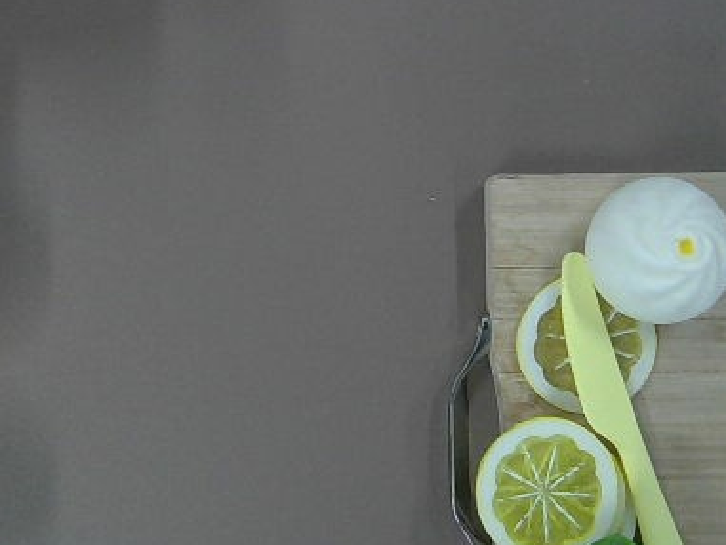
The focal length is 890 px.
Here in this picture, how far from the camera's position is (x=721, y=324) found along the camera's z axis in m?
0.38

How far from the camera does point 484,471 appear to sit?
365mm

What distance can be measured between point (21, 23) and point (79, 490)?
0.21m

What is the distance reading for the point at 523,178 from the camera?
382 mm

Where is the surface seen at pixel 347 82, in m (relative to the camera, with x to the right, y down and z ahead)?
(-0.007, -0.086, 0.397)

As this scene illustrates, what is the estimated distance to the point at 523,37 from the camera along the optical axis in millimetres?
398

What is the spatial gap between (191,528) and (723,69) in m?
0.31

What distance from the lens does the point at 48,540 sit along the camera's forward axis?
39.5 cm

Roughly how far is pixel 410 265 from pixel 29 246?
171mm

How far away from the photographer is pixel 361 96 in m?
0.40

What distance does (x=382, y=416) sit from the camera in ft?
1.30

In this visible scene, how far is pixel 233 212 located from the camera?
396 mm

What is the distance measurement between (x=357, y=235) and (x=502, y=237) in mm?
64

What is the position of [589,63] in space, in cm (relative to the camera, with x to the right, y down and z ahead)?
(10.3, -9.5, 39.8)

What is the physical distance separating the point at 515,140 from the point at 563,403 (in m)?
0.12

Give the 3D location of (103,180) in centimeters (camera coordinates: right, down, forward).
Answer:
(-11.7, -4.2, 39.6)

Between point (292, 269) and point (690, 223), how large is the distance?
0.17 m

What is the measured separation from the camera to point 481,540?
0.40m
